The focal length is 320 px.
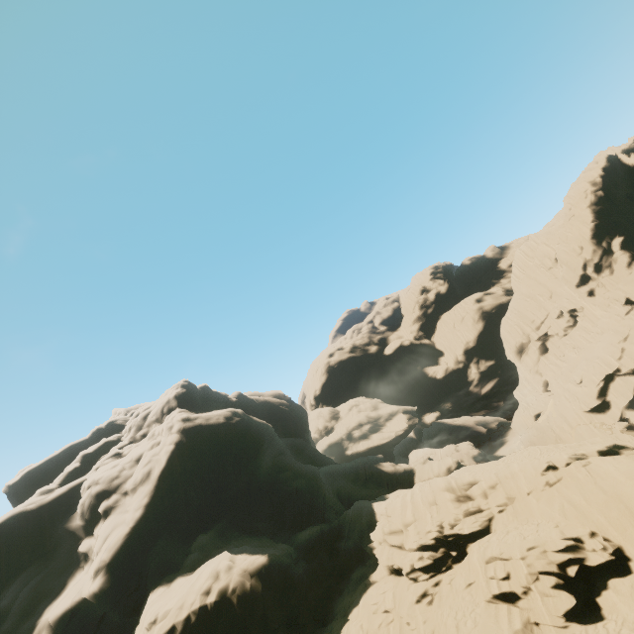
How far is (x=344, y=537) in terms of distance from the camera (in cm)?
2992

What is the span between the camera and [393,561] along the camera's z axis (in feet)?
68.4

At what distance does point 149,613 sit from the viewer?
21.1 meters

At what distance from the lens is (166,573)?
1000 inches

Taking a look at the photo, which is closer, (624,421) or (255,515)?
(255,515)

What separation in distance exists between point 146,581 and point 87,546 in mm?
9357

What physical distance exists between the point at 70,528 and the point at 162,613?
19.4 metres

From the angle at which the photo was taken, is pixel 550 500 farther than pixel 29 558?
No

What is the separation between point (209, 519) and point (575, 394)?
57243 millimetres

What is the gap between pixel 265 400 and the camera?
221ft

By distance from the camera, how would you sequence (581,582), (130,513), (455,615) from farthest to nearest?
(130,513) > (455,615) > (581,582)

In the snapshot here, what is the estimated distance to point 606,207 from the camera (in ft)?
165

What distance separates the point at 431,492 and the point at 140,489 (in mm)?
28392

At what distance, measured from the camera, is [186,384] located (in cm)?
5444

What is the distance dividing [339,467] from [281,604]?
27.1 meters

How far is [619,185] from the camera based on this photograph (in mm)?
51094

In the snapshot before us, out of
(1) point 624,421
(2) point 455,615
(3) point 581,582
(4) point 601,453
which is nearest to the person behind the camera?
(3) point 581,582

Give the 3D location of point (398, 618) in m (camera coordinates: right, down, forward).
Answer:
(4.55, 16.79, 17.64)

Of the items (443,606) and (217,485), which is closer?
(443,606)

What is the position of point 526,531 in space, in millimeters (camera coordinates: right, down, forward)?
(11277, 11544, 17062)

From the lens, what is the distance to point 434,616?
16391 mm

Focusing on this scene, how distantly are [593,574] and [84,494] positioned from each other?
44.4 m

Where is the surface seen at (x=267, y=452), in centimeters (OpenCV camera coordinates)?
(-669, 1845, 4325)
